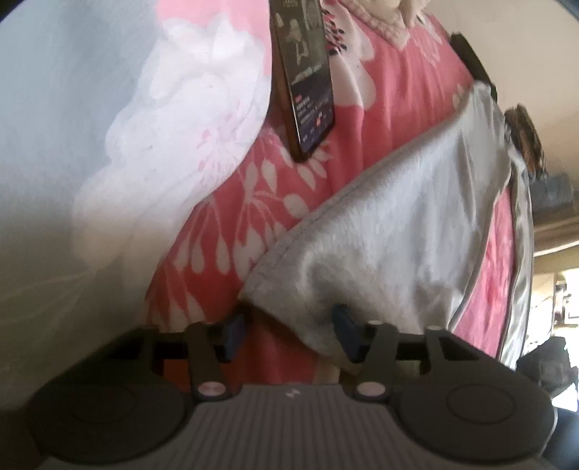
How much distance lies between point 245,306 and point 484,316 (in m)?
0.369

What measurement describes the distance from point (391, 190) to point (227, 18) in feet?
0.602

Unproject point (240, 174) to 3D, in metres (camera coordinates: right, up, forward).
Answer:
(-0.032, 0.047, 0.168)

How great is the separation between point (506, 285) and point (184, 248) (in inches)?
21.68

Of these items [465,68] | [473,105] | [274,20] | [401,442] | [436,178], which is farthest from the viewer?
[465,68]

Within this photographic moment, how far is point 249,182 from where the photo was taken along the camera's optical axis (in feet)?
0.555

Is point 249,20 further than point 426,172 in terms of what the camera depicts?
No

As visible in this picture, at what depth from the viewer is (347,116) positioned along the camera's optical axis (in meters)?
0.226

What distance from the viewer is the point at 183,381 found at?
123 millimetres

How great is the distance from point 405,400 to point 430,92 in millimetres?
442

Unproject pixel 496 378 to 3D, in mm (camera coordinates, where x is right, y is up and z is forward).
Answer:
(57, -36, 53)

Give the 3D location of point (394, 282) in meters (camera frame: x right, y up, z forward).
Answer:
(0.086, -0.029, 0.216)

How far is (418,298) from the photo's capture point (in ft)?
0.767

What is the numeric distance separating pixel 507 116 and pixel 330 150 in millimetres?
1090

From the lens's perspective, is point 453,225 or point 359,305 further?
point 453,225

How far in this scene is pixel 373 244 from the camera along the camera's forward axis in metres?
0.197

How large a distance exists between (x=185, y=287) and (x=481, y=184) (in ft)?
1.539

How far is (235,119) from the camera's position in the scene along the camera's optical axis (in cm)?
10.9

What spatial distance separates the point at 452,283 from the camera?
0.273m

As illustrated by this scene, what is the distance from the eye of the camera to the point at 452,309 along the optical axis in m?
0.257

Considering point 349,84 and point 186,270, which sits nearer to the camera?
point 186,270

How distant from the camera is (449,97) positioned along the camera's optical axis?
0.382 metres

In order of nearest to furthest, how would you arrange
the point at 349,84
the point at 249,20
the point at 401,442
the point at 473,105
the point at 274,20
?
the point at 401,442
the point at 249,20
the point at 274,20
the point at 349,84
the point at 473,105
